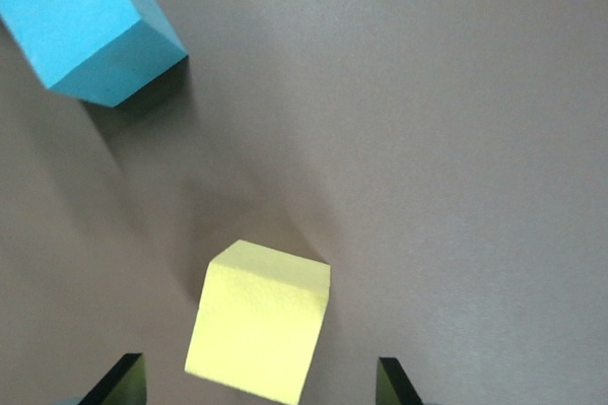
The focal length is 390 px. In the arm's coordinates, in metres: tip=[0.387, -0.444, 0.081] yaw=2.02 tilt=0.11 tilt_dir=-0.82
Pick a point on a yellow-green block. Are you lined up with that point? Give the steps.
Yellow-green block: pixel (264, 300)
Where the gripper would land: (270, 353)
Gap right in the picture ≈ -0.002 m
Gap up in the picture ≈ 0.026 m
Picture right, in the arm's axes = (cos(yaw), sin(yaw)) = (cos(2.02), sin(2.02)) = (-0.434, 0.901)
Picture up, in the arm's axes = (-sin(yaw), cos(yaw)) = (-0.901, -0.434)
Move = gap right · picture right + gap up · picture up = -0.002 · (-0.434, 0.901) + 0.026 · (-0.901, -0.434) = (-0.023, -0.013) m
New position = tip + move = (0.387, -0.444) + (-0.023, -0.013) = (0.364, -0.457) m
Distance to move = √((-0.023)² + (-0.013)²) = 0.026 m
Lined up (within 0.02 m)? 0.026 ≥ 0.02, so no
